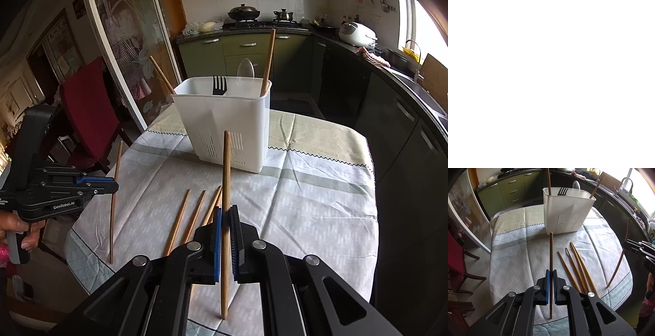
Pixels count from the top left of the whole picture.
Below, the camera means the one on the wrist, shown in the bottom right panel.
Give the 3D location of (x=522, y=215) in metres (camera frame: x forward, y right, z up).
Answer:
(0.327, -0.135, 0.177)

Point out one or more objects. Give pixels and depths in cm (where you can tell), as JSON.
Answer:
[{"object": "pale tablecloth", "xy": [520, 258], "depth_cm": 24.3}, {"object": "brown chopstick", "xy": [551, 252]}, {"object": "black fork", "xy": [562, 191], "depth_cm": 18.0}, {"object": "clear spoon", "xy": [576, 185]}, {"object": "white utensil caddy", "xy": [567, 212], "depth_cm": 19.4}]

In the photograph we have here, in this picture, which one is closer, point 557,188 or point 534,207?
point 557,188

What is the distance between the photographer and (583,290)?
0.700ft

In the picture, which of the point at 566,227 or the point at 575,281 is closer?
the point at 575,281

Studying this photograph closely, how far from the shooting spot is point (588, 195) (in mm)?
179

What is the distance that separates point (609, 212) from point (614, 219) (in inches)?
3.56

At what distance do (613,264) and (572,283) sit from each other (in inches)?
7.92

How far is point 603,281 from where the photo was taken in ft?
0.74

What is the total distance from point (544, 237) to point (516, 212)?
216mm

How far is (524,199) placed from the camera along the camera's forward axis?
4.479 feet

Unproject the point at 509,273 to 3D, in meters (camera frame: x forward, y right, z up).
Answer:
(0.220, -0.128, -0.064)

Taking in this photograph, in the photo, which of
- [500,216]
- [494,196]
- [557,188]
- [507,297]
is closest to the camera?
[507,297]

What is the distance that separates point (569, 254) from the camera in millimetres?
257

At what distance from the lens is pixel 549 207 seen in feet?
0.56

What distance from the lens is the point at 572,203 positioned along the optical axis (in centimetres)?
16.7

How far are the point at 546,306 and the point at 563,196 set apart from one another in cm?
28.6
